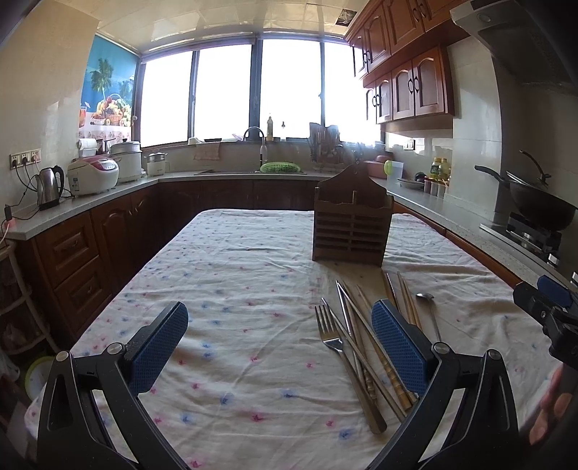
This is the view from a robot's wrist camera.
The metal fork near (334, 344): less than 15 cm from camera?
no
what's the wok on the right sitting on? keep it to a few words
on the stove
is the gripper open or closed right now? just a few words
it's open
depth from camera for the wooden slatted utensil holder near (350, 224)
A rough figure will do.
39 cm
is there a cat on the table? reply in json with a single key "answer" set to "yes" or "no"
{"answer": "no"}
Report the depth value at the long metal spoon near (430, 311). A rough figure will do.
26 cm
